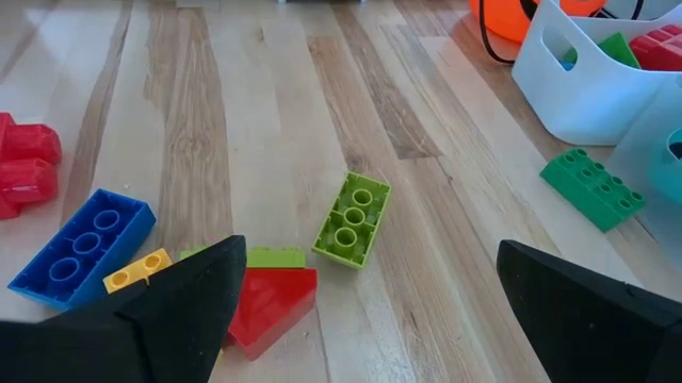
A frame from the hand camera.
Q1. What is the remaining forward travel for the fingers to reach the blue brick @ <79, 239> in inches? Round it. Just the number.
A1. 3

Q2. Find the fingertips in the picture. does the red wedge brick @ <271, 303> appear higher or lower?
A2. lower

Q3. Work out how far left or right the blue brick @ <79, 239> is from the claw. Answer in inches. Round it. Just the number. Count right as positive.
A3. -6

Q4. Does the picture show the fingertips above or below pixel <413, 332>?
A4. above

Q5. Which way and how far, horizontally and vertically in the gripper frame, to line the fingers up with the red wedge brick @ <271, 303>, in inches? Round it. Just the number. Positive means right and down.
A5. -2, 2

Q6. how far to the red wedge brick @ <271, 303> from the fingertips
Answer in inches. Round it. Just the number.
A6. 3

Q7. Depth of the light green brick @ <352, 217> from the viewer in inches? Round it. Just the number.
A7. 9

